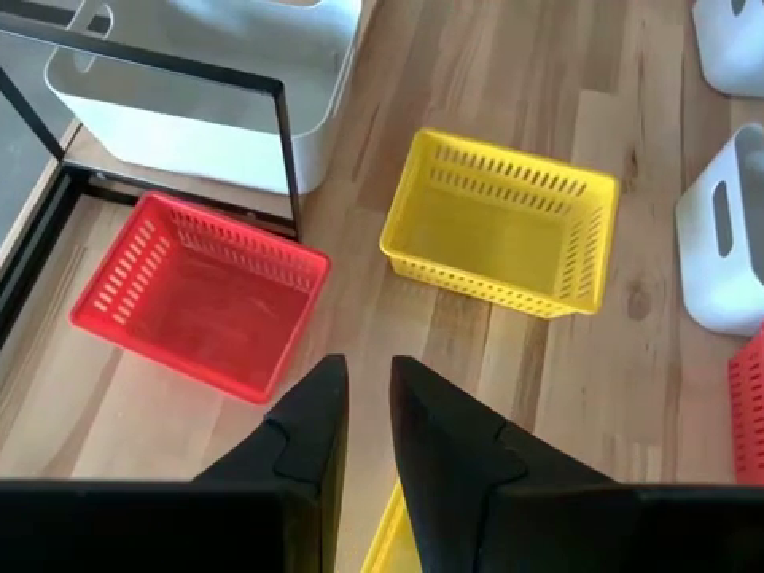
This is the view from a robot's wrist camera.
Would a person carrying the red basket @ column 201, row 295 over to the yellow basket @ column 497, row 231 have to move it toward the right or the left side of the photo?
right

Can you tell me if the red basket @ column 201, row 295 is too wide for a gripper that opens to 10 centimeters?
yep

